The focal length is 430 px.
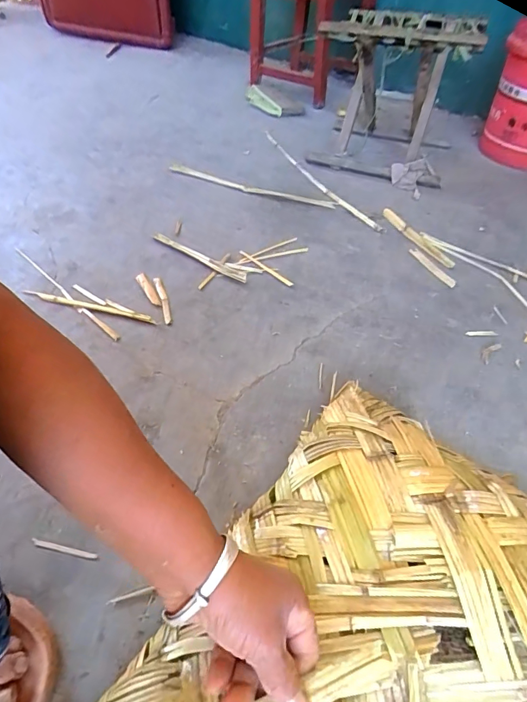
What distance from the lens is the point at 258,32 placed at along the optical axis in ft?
4.851

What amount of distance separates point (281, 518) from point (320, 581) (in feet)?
0.197

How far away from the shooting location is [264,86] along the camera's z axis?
4.976 ft

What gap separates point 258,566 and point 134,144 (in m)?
1.200

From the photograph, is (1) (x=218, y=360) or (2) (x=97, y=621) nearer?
(2) (x=97, y=621)

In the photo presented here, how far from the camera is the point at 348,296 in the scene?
69.9 cm

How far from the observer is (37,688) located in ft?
1.052

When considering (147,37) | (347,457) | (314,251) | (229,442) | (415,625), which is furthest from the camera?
(147,37)

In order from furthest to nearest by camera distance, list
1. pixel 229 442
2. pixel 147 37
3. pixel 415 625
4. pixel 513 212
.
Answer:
pixel 147 37 > pixel 513 212 > pixel 229 442 > pixel 415 625

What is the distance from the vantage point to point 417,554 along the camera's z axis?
0.376 m

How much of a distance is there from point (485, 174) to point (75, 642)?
48.05 inches

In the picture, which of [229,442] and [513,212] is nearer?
[229,442]

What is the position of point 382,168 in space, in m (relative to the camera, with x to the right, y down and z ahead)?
(0.280, -0.429, 1.011)

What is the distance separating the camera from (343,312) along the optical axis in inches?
26.11

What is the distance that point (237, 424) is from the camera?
503 millimetres

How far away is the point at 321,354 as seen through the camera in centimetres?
58.7

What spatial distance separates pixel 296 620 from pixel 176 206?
77.1 cm

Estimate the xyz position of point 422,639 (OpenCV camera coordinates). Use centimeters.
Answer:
(13.0, 23.5, 35.2)

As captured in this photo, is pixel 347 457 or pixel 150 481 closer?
pixel 150 481

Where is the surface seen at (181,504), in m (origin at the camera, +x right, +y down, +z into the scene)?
(-0.053, 0.100, 0.280)

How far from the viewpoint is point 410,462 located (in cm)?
43.4

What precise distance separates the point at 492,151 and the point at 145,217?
37.01 inches

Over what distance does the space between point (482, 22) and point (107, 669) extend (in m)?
1.349
